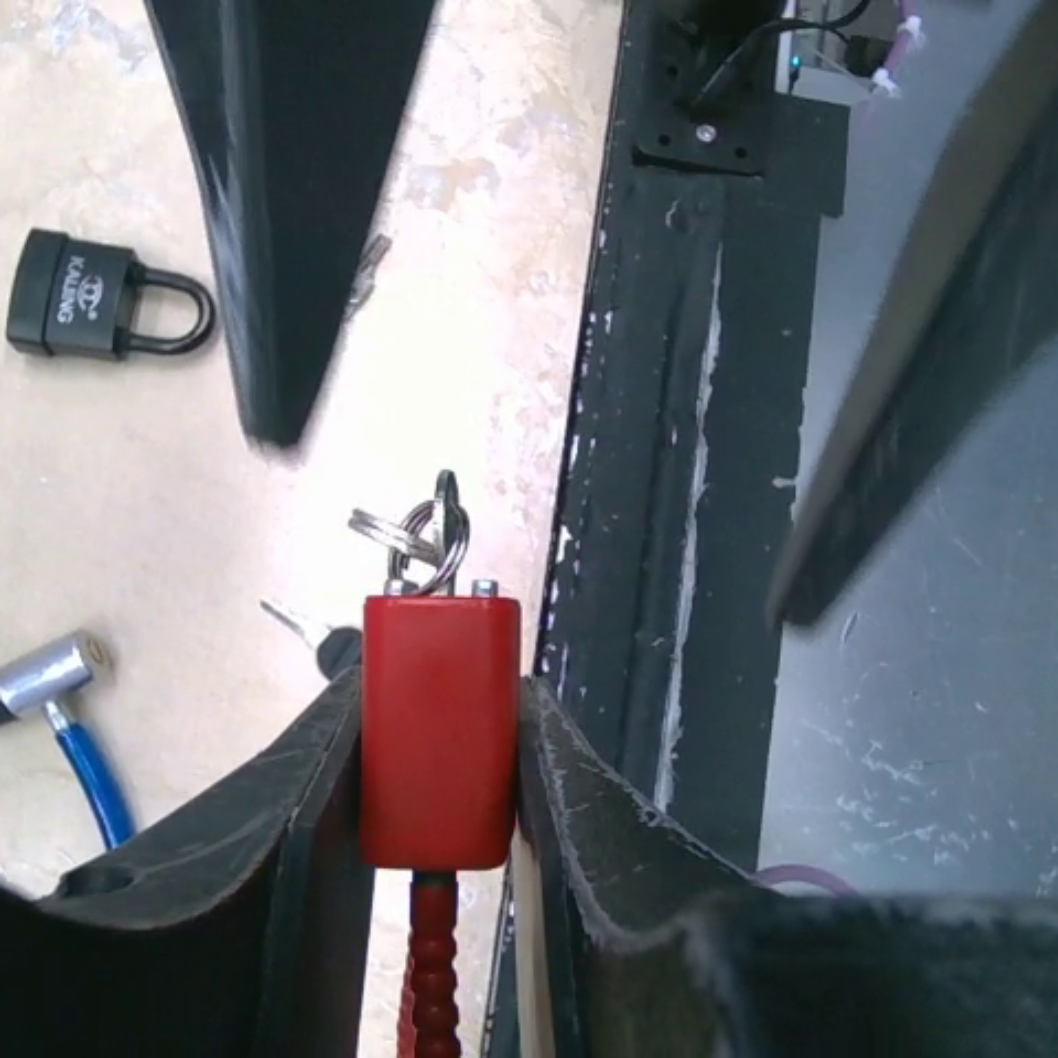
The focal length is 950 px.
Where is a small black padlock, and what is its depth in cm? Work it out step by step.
Position in the image: (82, 276)
Edges: (101, 357), (125, 250)
Span in pixels = sqrt((125 - 101)^2 + (357 - 250)^2) = 110 px
Real span ≈ 5.2 cm
Distance from the camera = focal length * real span / span in pixels = 950 * 5.2 / 110 = 44.9 cm
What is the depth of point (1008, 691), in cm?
44.9
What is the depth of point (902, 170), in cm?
49.4
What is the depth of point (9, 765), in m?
0.42
